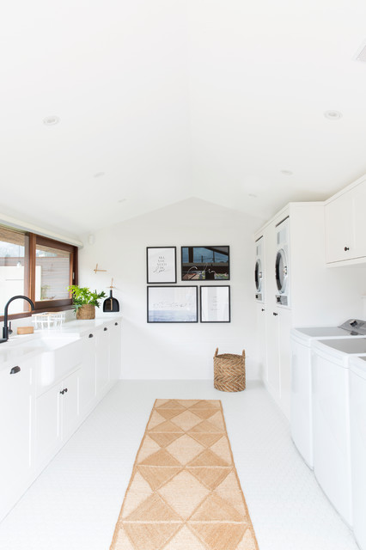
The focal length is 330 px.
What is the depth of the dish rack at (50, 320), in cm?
328.9
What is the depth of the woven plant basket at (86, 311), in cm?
412.5
